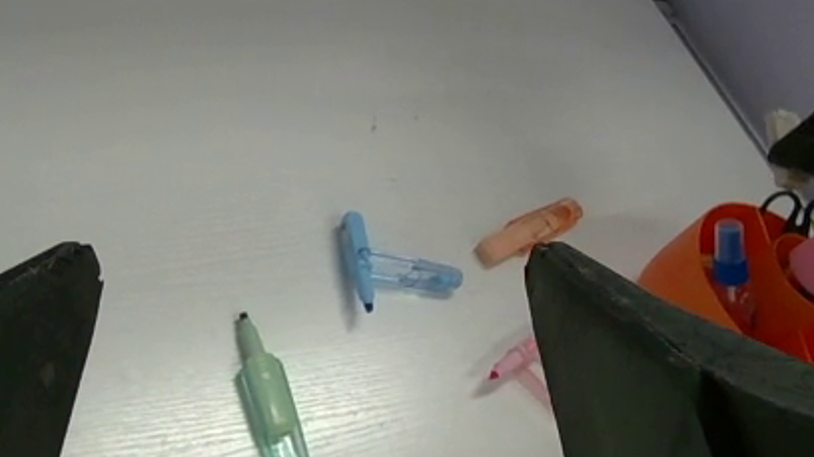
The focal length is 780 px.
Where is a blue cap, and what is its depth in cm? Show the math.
Pixel: (731, 256)
Endpoints: (731, 220), (731, 286)
Size in the image = 286 - 220 = 66 px
True size ≈ 4.4 cm
Depth = focal length × true size / size in the image = 780 × 4.4 / 66 = 52.0 cm
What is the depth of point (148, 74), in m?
0.58
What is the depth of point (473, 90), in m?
0.70
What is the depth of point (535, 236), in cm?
61.2
